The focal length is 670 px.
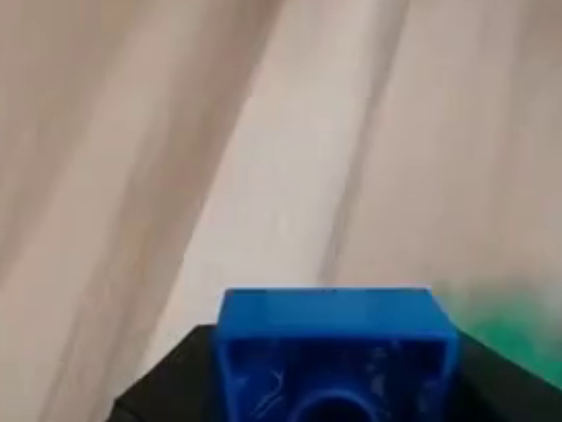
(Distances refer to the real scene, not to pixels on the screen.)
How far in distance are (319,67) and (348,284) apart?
0.273 ft

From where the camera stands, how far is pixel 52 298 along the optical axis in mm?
193

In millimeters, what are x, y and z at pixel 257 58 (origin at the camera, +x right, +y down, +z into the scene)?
(-9, -54, 243)

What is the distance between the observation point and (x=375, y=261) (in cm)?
22.0

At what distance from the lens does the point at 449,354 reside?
84 millimetres

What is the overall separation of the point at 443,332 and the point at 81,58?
0.592ft

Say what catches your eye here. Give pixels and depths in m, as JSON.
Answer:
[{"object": "small blue block", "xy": [333, 412], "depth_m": 0.090}]

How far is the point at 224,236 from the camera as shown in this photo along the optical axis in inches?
8.37

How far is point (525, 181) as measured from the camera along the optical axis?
0.246 meters

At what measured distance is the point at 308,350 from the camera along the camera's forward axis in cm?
8.6

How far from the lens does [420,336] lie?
0.277ft

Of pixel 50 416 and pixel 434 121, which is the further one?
pixel 434 121

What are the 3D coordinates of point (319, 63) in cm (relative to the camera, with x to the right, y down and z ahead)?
(1.4, -5.4, 24.8)

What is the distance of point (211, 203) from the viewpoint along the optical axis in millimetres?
216

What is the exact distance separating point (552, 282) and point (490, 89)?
7.8 cm

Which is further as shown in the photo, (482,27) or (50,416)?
(482,27)

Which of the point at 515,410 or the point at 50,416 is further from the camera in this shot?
the point at 50,416
